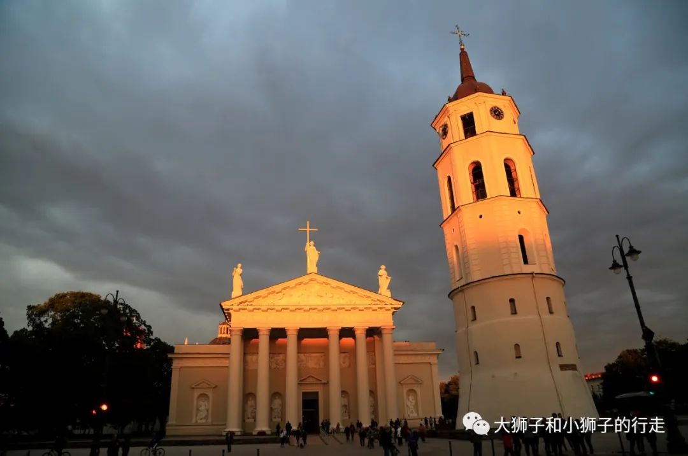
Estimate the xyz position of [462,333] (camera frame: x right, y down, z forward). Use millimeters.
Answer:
(7508, 6662, 29266)

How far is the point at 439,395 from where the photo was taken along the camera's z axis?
40406 millimetres

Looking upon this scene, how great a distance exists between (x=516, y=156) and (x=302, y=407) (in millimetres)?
25316

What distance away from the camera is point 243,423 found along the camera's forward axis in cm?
3597

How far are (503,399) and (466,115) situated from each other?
19.1m

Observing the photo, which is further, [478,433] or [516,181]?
[516,181]

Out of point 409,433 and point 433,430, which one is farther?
point 433,430

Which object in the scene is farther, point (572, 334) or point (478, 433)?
point (572, 334)

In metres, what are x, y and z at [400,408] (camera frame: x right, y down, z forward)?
(4.68, 15.00, 38.47)

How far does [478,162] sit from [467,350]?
12458mm

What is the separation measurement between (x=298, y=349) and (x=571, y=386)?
21614mm

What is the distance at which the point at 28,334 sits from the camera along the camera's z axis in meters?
36.2

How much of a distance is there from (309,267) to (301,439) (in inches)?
517

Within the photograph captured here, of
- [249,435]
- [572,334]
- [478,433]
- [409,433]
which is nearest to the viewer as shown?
[478,433]

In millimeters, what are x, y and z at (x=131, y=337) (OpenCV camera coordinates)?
(-17977, 9298, 39188)

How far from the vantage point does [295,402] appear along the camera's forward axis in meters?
33.2

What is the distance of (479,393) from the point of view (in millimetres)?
26547

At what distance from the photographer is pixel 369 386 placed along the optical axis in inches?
1468

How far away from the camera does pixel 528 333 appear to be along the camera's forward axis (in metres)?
26.0

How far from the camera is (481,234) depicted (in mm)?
29234

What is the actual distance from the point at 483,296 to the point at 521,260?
315cm

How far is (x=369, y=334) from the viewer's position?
38.4m

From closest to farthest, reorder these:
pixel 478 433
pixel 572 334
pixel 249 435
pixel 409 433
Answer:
pixel 478 433
pixel 409 433
pixel 572 334
pixel 249 435
